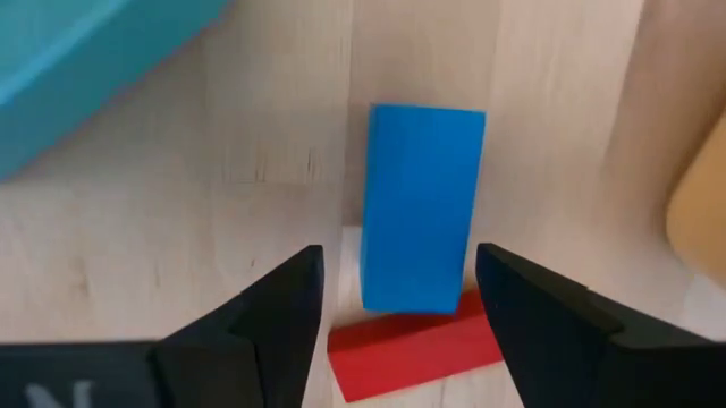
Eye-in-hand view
Q: What about the blue block seen at (x=422, y=210), within 1.5 inches of the jaw tips? (Y/N)
A: Y
